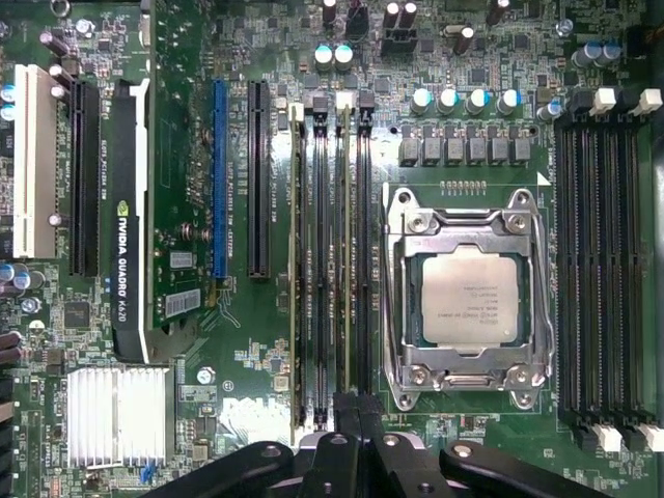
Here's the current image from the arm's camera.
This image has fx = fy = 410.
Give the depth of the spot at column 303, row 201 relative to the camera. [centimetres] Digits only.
19.2
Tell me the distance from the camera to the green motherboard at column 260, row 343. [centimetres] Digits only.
19.2
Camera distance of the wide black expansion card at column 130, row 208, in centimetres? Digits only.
12.3
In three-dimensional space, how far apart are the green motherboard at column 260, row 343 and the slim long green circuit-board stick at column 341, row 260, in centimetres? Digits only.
5.4
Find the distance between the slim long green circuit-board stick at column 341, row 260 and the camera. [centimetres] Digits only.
19.1
